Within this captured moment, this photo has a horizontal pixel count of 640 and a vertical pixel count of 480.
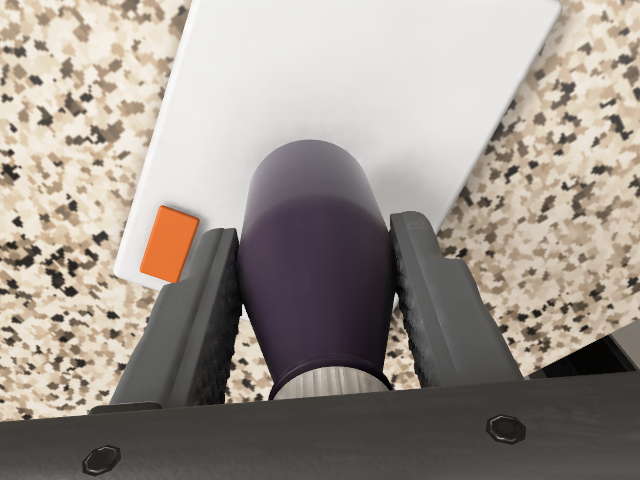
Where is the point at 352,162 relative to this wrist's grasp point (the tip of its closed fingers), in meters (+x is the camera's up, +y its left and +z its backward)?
(0.029, -0.012, -0.021)

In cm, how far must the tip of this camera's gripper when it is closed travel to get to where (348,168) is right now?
2.9

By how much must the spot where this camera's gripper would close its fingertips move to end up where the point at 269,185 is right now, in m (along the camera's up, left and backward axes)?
(0.019, 0.014, 0.001)

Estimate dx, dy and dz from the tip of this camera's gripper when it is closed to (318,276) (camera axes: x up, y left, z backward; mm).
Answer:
(-5, -1, 44)

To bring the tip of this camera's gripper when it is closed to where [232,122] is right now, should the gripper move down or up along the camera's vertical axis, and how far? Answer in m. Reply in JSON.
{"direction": "up", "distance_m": 0.050}

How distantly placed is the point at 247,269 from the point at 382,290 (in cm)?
3.4

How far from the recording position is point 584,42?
22.2 cm

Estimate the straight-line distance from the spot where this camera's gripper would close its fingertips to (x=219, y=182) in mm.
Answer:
87

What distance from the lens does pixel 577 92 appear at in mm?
231

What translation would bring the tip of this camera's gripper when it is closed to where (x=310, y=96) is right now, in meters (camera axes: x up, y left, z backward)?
(0.060, 0.003, -0.057)

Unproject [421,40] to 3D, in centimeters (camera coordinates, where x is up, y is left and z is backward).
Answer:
(7.6, -3.9, -21.2)

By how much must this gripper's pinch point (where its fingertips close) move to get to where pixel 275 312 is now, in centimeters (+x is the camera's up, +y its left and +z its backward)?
(-1.2, 0.8, 4.6)

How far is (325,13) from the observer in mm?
207

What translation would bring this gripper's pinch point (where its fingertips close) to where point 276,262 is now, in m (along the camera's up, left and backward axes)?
(-0.002, 0.009, 0.036)

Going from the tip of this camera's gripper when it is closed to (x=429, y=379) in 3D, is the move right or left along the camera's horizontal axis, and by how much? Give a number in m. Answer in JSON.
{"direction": "right", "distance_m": 0.021}

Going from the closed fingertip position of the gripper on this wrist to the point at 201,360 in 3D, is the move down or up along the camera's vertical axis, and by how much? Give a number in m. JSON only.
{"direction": "down", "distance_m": 0.021}

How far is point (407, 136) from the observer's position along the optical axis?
0.748ft

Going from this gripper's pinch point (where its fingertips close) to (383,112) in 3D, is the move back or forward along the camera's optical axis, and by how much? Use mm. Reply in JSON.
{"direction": "forward", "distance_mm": 60}

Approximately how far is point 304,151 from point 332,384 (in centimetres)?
10.1

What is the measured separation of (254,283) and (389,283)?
3.2 centimetres
